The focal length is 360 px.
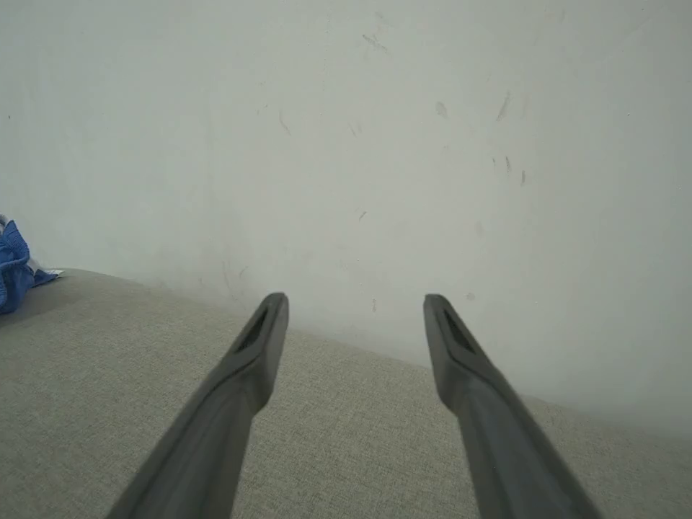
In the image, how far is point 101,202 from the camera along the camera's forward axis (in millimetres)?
678

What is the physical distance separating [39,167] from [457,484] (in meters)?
0.921

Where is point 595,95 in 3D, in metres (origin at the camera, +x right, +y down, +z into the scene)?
(0.230, -0.151, 0.313)

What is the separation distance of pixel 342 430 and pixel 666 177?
369 mm

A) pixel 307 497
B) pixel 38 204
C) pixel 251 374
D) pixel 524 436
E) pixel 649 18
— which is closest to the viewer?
pixel 524 436

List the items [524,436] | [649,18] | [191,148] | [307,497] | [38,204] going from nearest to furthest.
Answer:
1. [524,436]
2. [307,497]
3. [649,18]
4. [191,148]
5. [38,204]

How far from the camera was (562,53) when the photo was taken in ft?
1.023

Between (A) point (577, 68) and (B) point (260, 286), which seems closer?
(A) point (577, 68)

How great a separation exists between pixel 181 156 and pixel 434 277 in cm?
42.3

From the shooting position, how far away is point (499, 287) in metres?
0.418

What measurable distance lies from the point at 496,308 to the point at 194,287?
0.513 m

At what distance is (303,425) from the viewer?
0.913 ft

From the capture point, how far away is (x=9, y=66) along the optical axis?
25.59 inches

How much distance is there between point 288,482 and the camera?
23.0 cm

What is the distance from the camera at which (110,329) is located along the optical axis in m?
0.382

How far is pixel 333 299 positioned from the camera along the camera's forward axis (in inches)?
20.88

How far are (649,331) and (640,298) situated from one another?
42 millimetres

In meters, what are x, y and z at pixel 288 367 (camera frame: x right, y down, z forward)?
(-0.056, 0.107, 0.350)

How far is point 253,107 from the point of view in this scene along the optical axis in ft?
1.537

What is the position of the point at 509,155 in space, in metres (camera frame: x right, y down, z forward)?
(0.170, -0.108, 0.361)

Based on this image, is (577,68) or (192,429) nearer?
(192,429)

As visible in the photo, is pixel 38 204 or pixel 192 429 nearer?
pixel 192 429

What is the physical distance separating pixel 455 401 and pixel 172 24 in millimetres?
588
